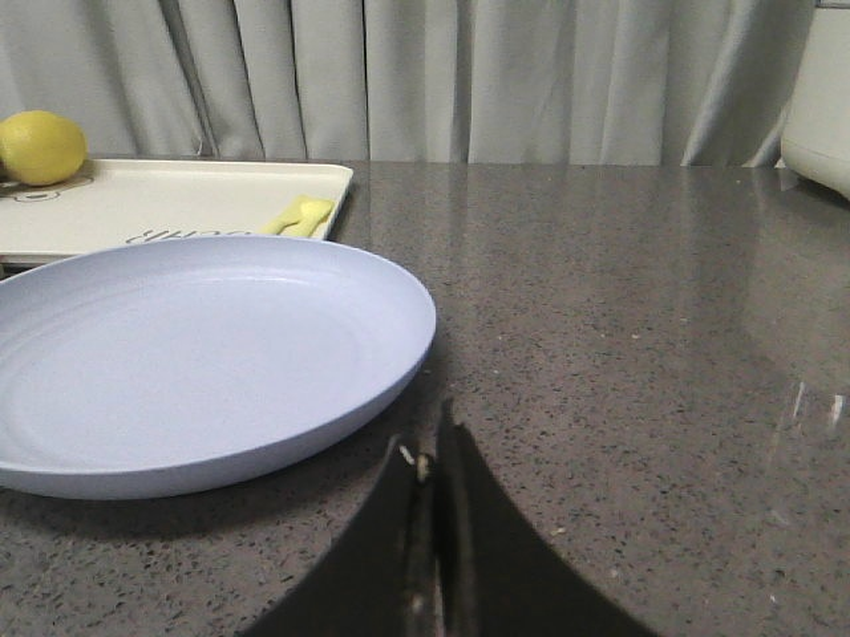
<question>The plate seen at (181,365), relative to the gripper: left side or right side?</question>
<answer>Left.</answer>
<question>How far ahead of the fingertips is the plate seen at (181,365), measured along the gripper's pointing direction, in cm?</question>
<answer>Approx. 18.6 centimeters.</answer>
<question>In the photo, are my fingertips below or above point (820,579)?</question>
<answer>Above.</answer>
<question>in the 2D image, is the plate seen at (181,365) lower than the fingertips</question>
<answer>No.</answer>
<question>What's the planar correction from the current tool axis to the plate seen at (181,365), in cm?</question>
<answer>Left by 11.9 centimeters; down by 6.8 centimeters.</answer>
